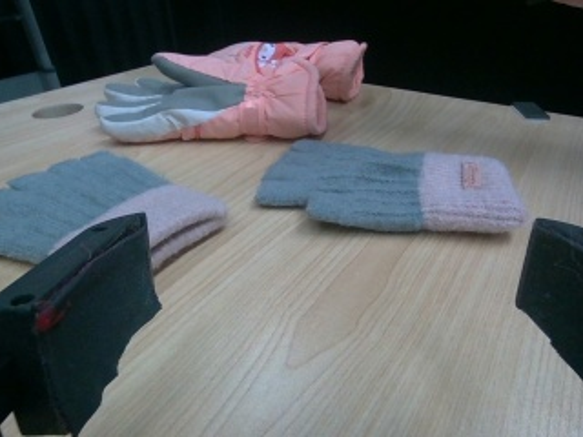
What distance separates point x=208, y=37 from the grey gloves located at x=86, y=204, in cm? Answer in a sentence.
A string stretched from point x=208, y=37 to the grey gloves located at x=86, y=204 would measure 110.3 cm.
So which is further, the grey gloves located at x=86, y=204 or point x=210, y=162? Answer in a sentence.
Of the grey gloves located at x=86, y=204 and point x=210, y=162, the more remote from the camera is point x=210, y=162.
Depth to point x=494, y=319, please. Report lengths in cm. Answer in a sentence.
The picture puts point x=494, y=319 at a depth of 16.9 cm.
Can you tell me whether point x=208, y=37 or point x=301, y=175 is closer to the camera? Answer in a sentence.
Comparing point x=208, y=37 and point x=301, y=175, the smaller distance from the camera belongs to point x=301, y=175.
Estimate how far point x=317, y=394 lies from point x=210, y=162 in the physical scene. Report lengths in cm. Answer in a sentence.
The distance separating point x=210, y=162 and point x=317, y=394 is roughly 20.9 cm.
Which one is closer up, point x=317, y=394 or point x=412, y=208? Answer in a sentence.
The nearer to the camera, of point x=317, y=394 and point x=412, y=208, is point x=317, y=394.
How much is the distance from point x=494, y=319 to point x=301, y=175, in cm? Tell me briefly.
Straight-line distance, point x=494, y=319 to point x=301, y=175: 15.2 cm.
Work out how far point x=314, y=281 is from the camera's viewpoint. Report lengths in cm. Answer in a sentence.
The depth of point x=314, y=281 is 19.3 cm.
